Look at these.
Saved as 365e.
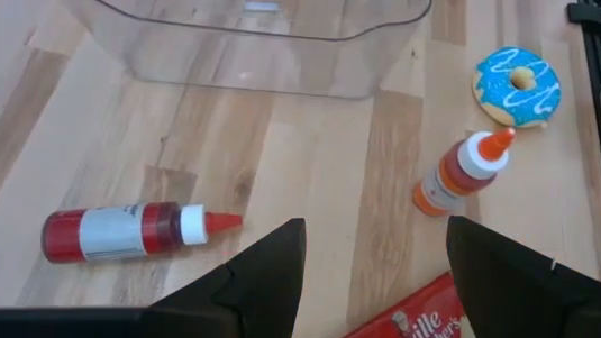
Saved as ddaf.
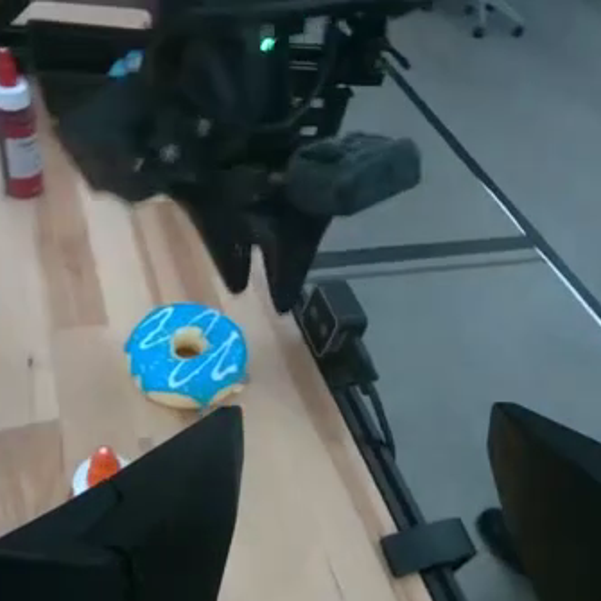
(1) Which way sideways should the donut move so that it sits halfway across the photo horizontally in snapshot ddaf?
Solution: Right.
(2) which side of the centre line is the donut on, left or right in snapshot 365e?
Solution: Right.
